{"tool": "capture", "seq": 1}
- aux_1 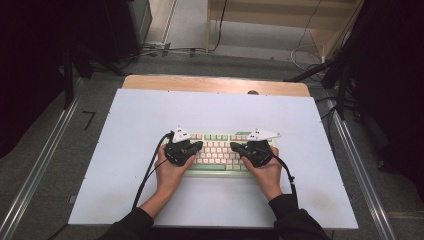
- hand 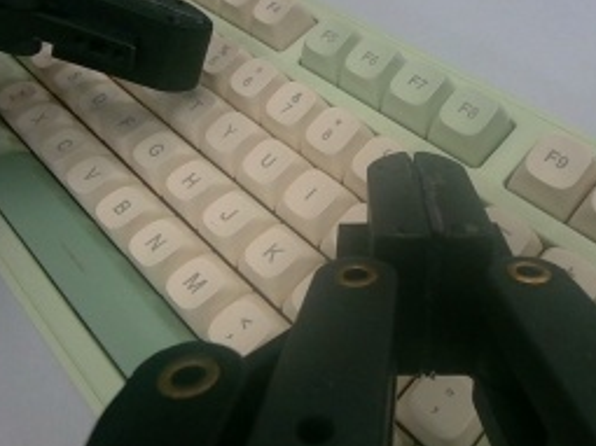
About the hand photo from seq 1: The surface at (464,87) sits 13.9 centimeters from the camera.
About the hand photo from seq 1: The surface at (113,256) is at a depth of 15.3 centimeters.
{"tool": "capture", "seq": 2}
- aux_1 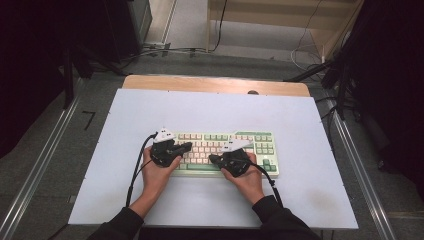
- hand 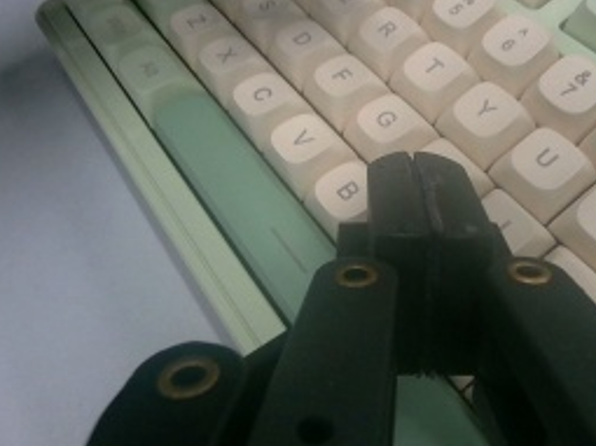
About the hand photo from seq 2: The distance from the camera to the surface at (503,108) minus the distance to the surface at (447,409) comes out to 2.3 centimeters.
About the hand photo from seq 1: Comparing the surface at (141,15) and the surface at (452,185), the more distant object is the surface at (141,15).
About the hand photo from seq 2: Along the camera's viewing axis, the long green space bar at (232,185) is 12.5 centimeters out.
